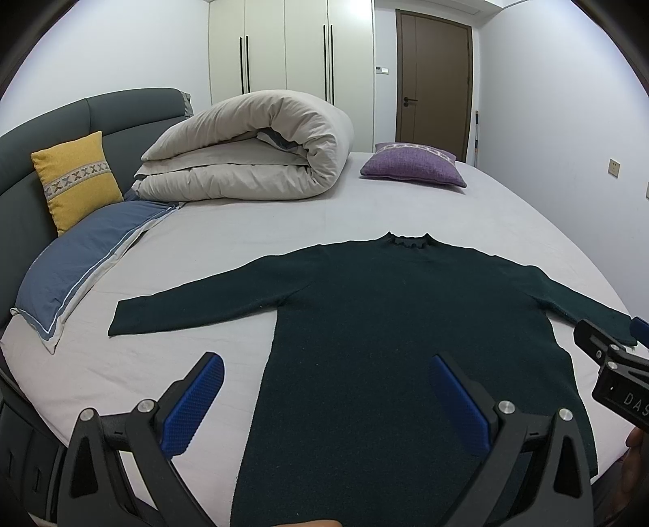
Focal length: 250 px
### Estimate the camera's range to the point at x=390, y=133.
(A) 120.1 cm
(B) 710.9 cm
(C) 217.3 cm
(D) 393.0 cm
C

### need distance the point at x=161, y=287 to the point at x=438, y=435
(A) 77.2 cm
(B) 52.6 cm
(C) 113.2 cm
B

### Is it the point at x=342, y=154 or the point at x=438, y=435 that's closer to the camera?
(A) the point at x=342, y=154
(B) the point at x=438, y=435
B

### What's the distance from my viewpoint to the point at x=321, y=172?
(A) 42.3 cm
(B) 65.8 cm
B

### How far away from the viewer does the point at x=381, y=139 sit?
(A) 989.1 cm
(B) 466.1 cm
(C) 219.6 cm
C

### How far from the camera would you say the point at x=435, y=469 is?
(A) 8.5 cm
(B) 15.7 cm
B

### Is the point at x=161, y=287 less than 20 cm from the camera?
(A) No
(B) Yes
A

